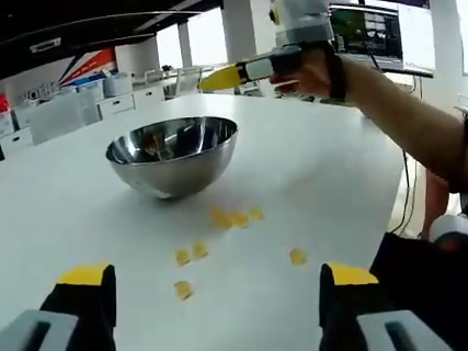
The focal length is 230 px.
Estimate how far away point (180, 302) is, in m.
0.181
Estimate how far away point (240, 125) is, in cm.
67.1
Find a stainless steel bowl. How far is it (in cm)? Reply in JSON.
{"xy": [157, 166], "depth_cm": 25.7}
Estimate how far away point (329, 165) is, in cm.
38.3
